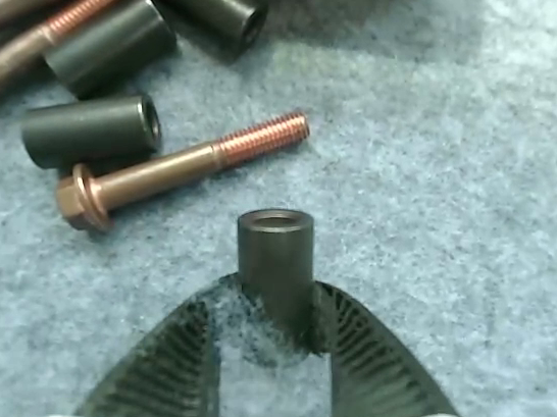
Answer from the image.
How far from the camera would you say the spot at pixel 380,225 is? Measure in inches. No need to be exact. The spot at pixel 380,225 sits about 6 inches away.
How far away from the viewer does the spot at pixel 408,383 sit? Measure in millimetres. 85 millimetres from the camera.
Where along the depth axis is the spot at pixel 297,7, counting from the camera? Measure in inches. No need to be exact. Its depth is about 6 inches.
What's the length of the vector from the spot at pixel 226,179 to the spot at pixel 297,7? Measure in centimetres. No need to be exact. About 6 centimetres, straight-line.
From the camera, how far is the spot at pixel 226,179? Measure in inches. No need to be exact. 6 inches from the camera.
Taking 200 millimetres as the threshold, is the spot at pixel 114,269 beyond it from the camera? no
